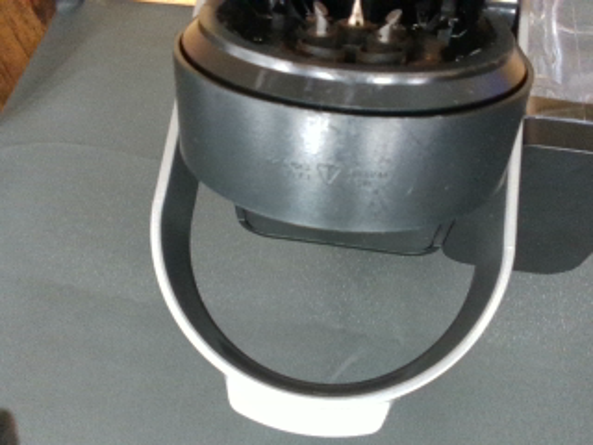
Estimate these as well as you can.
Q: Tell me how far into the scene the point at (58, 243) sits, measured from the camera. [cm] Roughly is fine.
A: 45 cm
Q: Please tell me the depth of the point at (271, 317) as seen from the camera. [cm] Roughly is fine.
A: 42 cm
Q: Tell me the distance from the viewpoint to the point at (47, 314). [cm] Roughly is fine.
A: 42 cm
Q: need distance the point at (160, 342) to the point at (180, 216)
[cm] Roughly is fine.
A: 24 cm
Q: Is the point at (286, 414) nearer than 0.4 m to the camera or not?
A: yes
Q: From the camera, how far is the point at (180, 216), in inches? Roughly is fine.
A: 8 in
